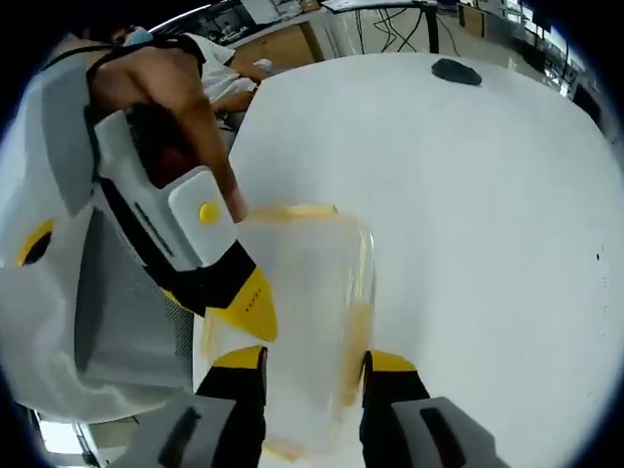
(1) Which is nearer to us in this shot, the surface at 461,230 or the surface at 230,107?
Solution: The surface at 461,230.
(2) Report the depth value at the surface at 215,173. Measure in cm. Roughly is fine. Spell it out.
Solution: Eight centimetres.
(3) Which object, the surface at 269,422 or the surface at 417,89, has more distance to the camera?
Solution: The surface at 417,89.
(4) Tell me the distance from the viewpoint to the surface at 425,176. Measure in cm. Roughly is fine. Spell it out.
Solution: Twenty centimetres.
(5) How far away from the viewer does the surface at 337,420 sit (cm)? Roughly is fine. Spell it out.
Solution: Fourteen centimetres.
(6) Any idea how far the surface at 230,107 is from the surface at 461,230 (cm)? Roughly is fine. Spell it out.
Solution: Seventy-two centimetres.
